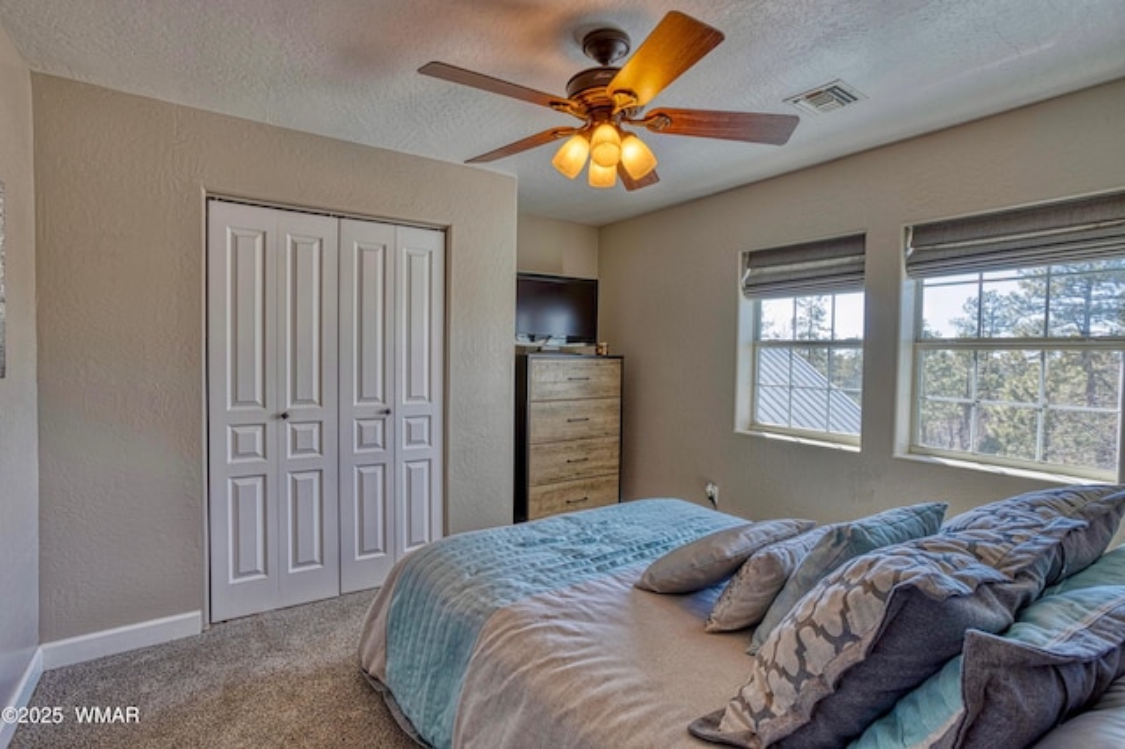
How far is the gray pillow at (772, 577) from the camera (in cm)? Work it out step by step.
Edges: (705, 630), (831, 527)
Real size ≈ 41.4 cm
Size in pixels = √((831 - 705)² + (630 - 527)²) = 163 px
Focal length ≈ 560 px
Depth = focal length × real size / size in pixels = 560 × 41.4 / 163 = 142.2 cm
